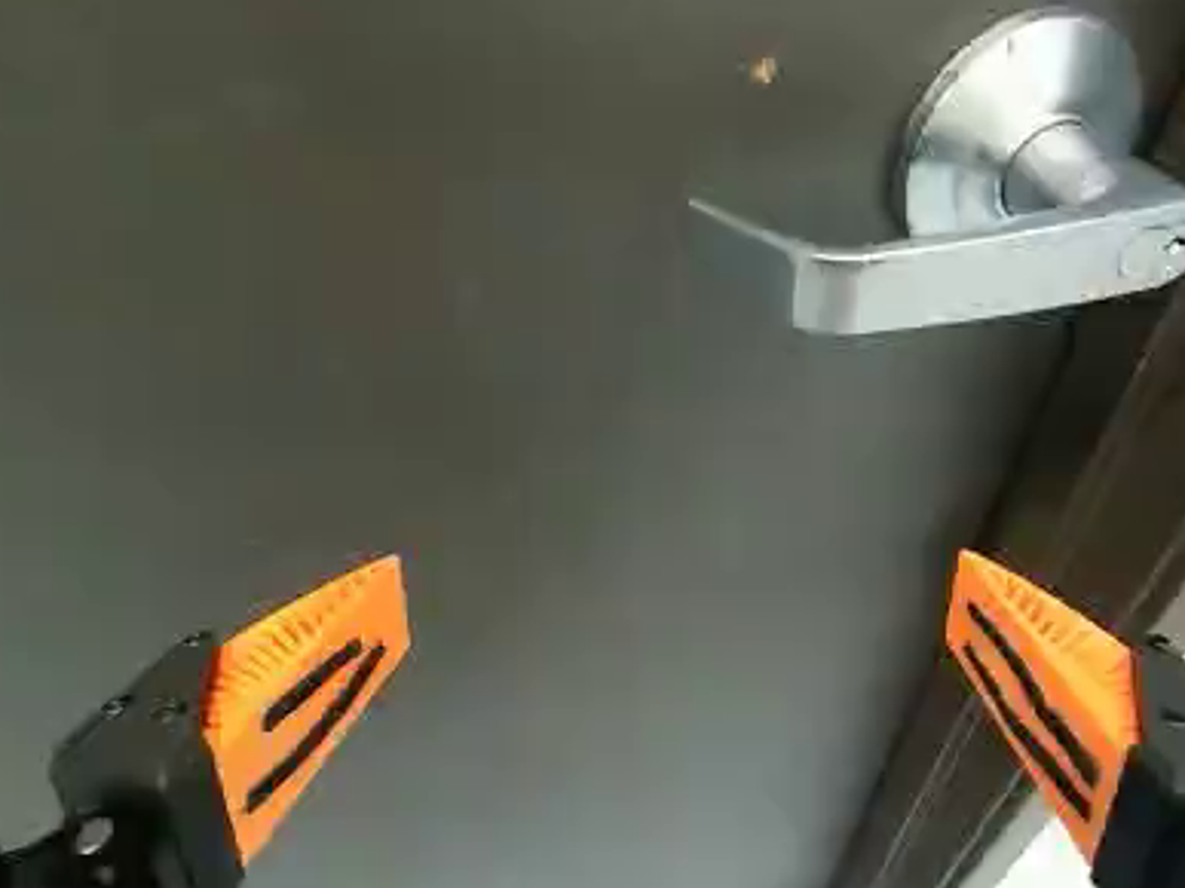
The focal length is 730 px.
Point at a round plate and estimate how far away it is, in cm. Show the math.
Pixel: (1045, 68)
Edges: (902, 174), (1132, 52)
Size in the image = √((1132 - 902)² + (174 - 52)²) = 260 px
Actual size ≈ 8.0 cm
Depth = focal length · actual size / size in the image = 730 · 8.0 / 260 = 22.5 cm
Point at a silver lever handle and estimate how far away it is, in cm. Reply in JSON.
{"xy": [1039, 176], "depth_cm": 21.9}
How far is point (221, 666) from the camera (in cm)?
13.2
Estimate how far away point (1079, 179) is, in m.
0.207
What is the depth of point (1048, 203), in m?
0.217
